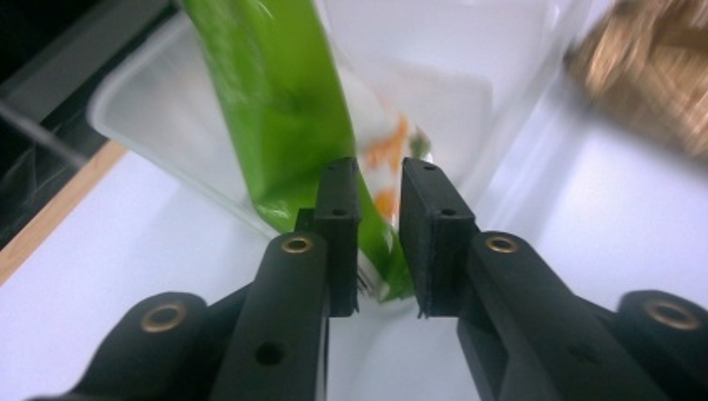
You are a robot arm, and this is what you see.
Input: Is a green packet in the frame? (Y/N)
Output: Y.
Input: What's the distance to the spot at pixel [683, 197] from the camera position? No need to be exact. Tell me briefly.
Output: About 16 cm.
